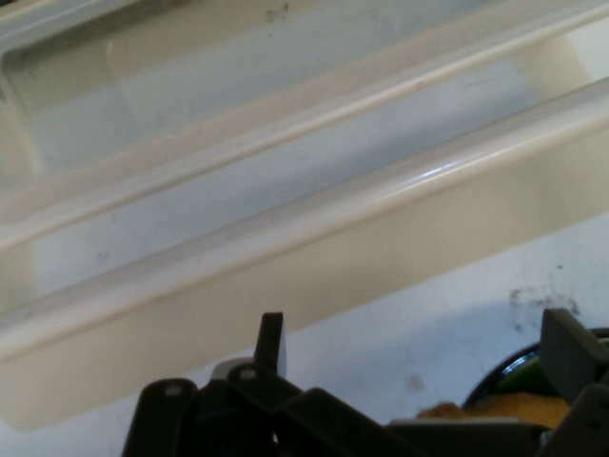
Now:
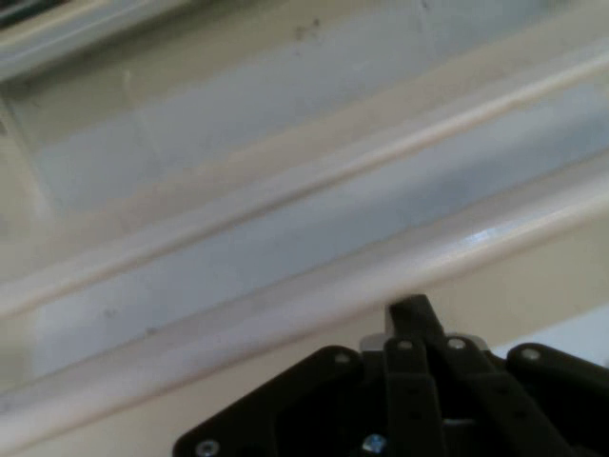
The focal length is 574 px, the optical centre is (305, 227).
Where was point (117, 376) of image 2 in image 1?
[117, 290]
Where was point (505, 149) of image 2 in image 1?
[441, 123]
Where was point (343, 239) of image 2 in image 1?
[304, 197]
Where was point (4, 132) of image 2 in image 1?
[4, 99]
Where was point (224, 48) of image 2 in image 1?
[203, 27]
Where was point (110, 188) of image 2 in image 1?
[101, 149]
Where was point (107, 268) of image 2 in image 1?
[113, 201]
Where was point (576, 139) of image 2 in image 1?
[499, 116]
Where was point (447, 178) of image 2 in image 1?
[392, 147]
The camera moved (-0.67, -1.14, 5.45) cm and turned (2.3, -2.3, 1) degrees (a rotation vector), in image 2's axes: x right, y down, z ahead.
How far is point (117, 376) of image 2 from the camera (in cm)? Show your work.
Match in image 1: (117, 290)
Lens distortion: small
Corrected for the turn = (117, 290) rotated by (-2.3, 2.3, -1) degrees = (143, 316)
Shift in y = 316 − 376 = -60 px
Pixels from centre = 316 − 227 = 89 px
Depth = (focal length × move down − pixels from centre × move ahead) / shift = (574 × (-1.14) − 89 × 5.45) / (-60) = (-654.36 − 485.05) / (-60) = -1139.41 / (-60) = 19.0 cm
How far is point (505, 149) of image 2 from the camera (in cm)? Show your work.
Match in image 1: (441, 123)
Lens distortion: small
Corrected for the turn = (441, 123) rotated by (-2.3, 2.3, -1) degrees = (463, 143)
Shift in x = 463 − 505 = -42 px
Pixels from centre = 463 − 305 = 158 px
Depth = (focal length × move right − pixels from centre × move ahead) / shift = (574 × (-0.67) − 158 × 5.45) / (-42) = (-384.58 − 861.1) / (-42) = -1245.68 / (-42) = 29.7 cm
